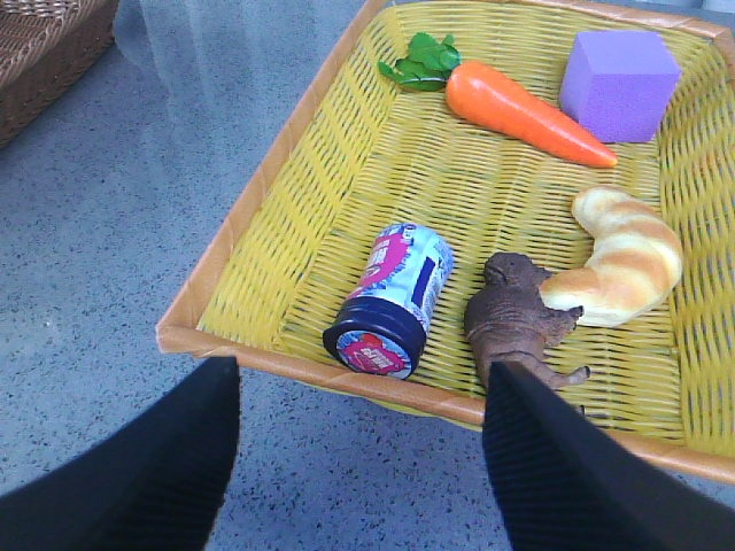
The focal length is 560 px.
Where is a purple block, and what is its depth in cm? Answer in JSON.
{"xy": [619, 69], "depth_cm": 39.9}
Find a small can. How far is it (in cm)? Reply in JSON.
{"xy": [391, 301], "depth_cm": 27.8}
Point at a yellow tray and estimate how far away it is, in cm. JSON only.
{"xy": [231, 258], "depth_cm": 28.2}
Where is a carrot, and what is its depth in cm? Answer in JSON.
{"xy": [523, 109], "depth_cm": 42.4}
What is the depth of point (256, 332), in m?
0.294
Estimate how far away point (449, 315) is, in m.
0.331
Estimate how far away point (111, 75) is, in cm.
49.9
